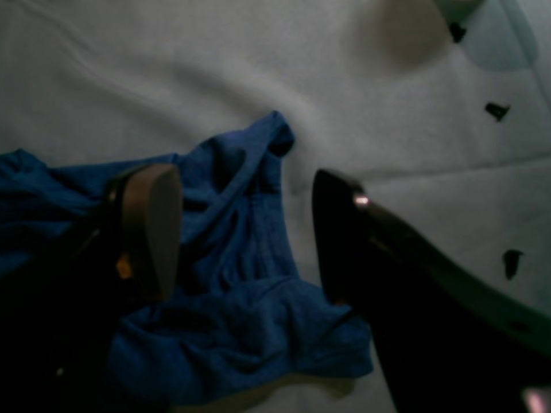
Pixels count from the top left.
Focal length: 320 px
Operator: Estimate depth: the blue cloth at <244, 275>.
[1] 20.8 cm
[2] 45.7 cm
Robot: 1
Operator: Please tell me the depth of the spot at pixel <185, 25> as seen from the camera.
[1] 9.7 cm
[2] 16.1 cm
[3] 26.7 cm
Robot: 3
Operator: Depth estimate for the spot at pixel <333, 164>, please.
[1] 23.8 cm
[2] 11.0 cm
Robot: 1
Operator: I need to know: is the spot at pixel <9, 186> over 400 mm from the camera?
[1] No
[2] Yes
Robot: 1
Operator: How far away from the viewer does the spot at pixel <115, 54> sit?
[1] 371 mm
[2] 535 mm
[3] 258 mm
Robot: 3
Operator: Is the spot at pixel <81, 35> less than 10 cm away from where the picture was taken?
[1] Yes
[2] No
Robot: 2
